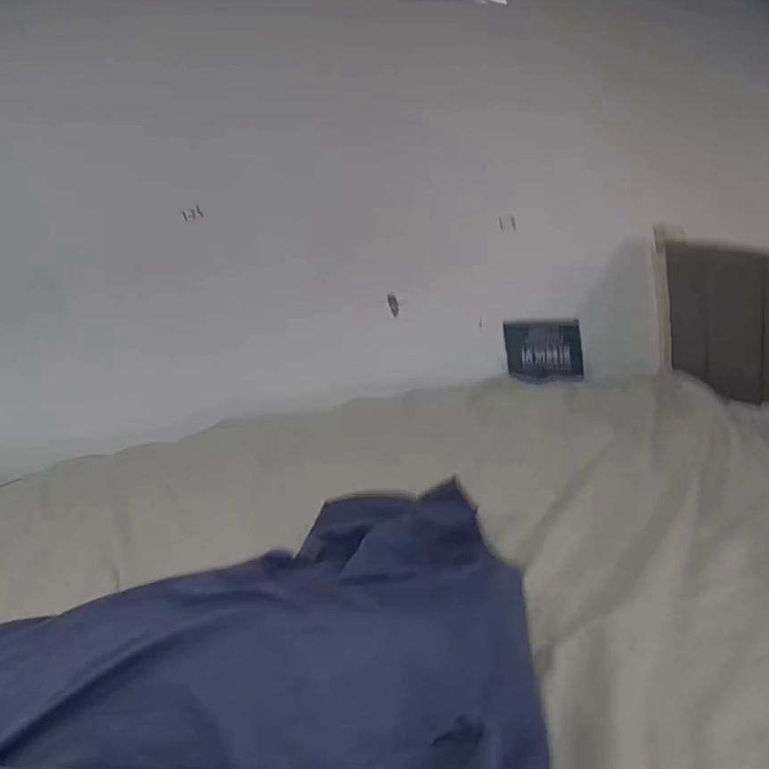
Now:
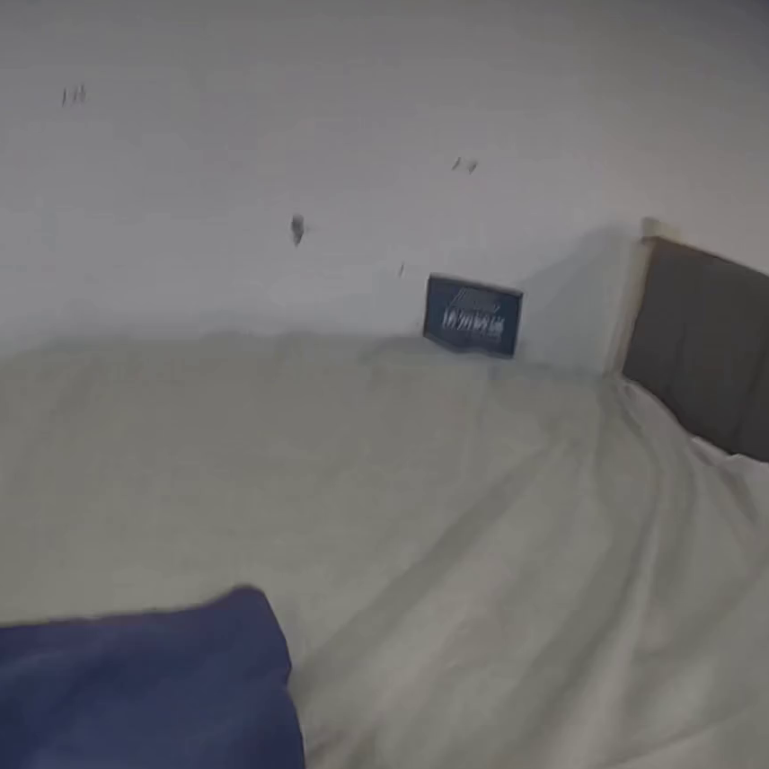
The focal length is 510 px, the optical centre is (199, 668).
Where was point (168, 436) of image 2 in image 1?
[362, 473]
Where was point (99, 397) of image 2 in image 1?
[296, 455]
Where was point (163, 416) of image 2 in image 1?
[352, 462]
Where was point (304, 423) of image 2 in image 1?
[448, 454]
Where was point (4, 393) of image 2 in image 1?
[216, 461]
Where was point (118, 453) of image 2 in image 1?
[334, 487]
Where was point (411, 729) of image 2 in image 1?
[562, 591]
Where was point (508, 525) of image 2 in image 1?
[595, 491]
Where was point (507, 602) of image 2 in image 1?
[601, 530]
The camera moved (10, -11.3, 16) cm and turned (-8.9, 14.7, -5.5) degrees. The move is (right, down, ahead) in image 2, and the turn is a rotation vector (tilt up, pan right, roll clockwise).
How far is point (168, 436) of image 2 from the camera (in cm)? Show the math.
Match in image 1: (362, 473)
Lens distortion: too large to triangulate
Estimated depth ≈ 38.2 cm
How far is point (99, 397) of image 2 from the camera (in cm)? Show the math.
Match in image 1: (296, 455)
Lens distortion: too large to triangulate
Estimated depth ≈ 44.8 cm
